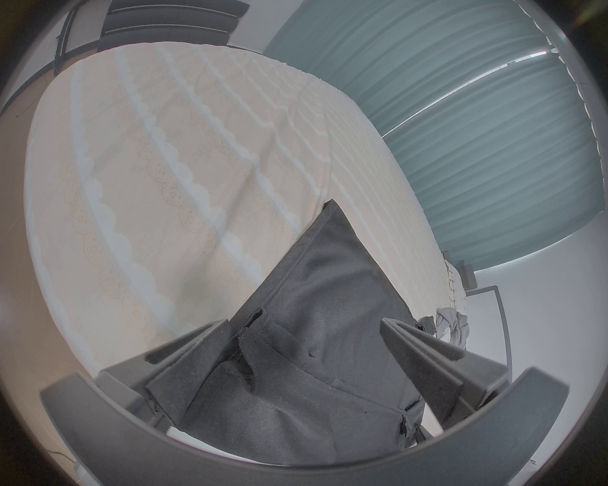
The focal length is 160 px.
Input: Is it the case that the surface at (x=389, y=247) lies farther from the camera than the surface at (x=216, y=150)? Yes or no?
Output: yes
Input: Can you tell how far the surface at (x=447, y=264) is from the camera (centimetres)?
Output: 113.6
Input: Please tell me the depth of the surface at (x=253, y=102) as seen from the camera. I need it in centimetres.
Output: 22.3
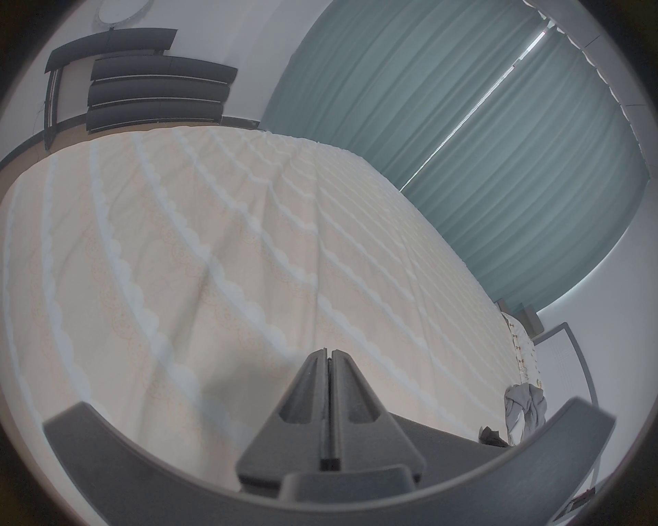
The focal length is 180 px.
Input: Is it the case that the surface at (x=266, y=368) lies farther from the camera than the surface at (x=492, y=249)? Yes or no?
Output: no
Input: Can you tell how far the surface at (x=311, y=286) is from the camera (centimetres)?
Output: 20.3
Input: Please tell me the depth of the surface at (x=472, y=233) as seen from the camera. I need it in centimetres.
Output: 111.4
